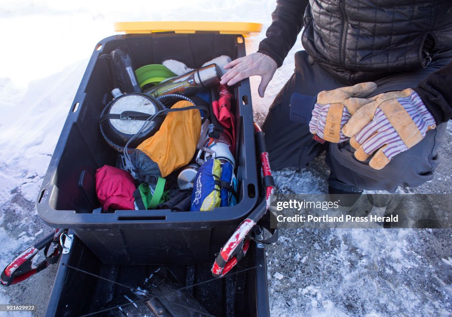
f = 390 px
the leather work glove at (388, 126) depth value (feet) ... 3
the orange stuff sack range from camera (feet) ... 4
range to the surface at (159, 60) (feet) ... 5
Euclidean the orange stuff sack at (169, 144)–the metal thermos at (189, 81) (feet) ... 1
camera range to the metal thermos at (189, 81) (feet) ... 4
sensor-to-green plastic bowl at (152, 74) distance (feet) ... 5
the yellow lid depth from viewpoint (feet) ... 4
